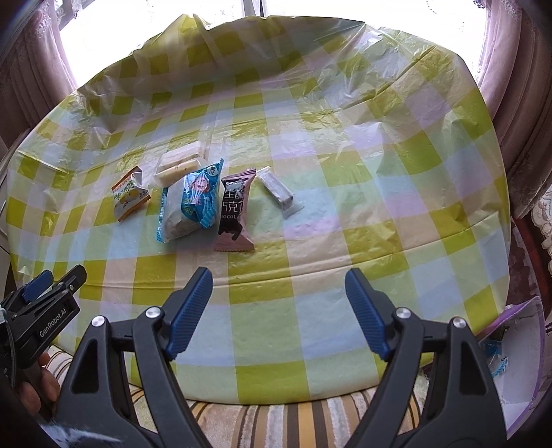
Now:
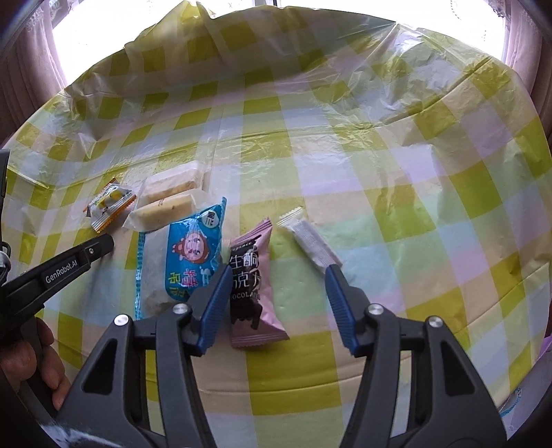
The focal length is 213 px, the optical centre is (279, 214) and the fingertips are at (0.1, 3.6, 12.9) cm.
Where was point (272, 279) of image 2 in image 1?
[247, 208]
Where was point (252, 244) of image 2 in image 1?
[241, 183]
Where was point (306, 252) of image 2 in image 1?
[269, 190]
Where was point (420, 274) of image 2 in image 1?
[356, 208]
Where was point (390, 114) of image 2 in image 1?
[348, 101]
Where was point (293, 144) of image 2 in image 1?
[269, 128]
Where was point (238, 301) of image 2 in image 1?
[227, 219]
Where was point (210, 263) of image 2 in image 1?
[210, 194]
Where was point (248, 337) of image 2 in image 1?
[228, 245]
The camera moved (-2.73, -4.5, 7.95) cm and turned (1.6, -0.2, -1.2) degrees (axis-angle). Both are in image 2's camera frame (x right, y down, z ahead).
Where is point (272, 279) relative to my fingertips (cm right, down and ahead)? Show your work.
Same point in image 1: (247, 208)
Lens distortion: small
With the camera's turn undone = (247, 208) rotated by (-1.6, 0.2, 1.2) degrees = (248, 213)
Shift in y = 213 - 279 = -66 px
Pixels from centre = 213 - 214 = -1 px
Depth = (focal length * move down - pixels from centre * move ahead) / shift = (213 * (-4.5) - (-1) * 7.95) / (-66) = (-958.5 - (-7.95)) / (-66) = -950.55 / (-66) = 14.4 cm
Right of the camera = (x - centre x) * depth / focal length = (272 - 279) * 14.4 / 213 = -0.5 cm
Down from the camera = (y - centre y) * depth / focal length = (279 - 214) * 14.4 / 213 = 4.4 cm
Offset = (right, down, depth) - fingertips = (-0.5, 4.4, 14.4) - (0.1, 3.6, 12.9) = (-0.6, 0.8, 1.5) cm
Would the fingertips close on that exact spot? maybe
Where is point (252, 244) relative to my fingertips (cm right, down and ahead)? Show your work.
Same point in image 1: (241, 183)
Lens distortion: small
With the camera's turn undone = (241, 183) rotated by (-1.6, 0.2, 1.2) degrees = (242, 188)
Shift in y = 188 - 244 = -56 px
Pixels from centre = 188 - 214 = -26 px
Depth = (focal length * move down - pixels from centre * move ahead) / shift = (213 * (-4.5) - (-26) * 7.95) / (-56) = (-958.5 - (-206.7)) / (-56) = -751.8 / (-56) = 13.4 cm
Right of the camera = (x - centre x) * depth / focal length = (252 - 279) * 13.4 / 213 = -1.7 cm
Down from the camera = (y - centre y) * depth / focal length = (244 - 214) * 13.4 / 213 = 1.9 cm
Offset = (right, down, depth) - fingertips = (-1.7, 1.9, 13.4) - (0.1, 3.6, 12.9) = (-1.8, -1.7, 0.5) cm
Would the fingertips close on that exact spot? maybe
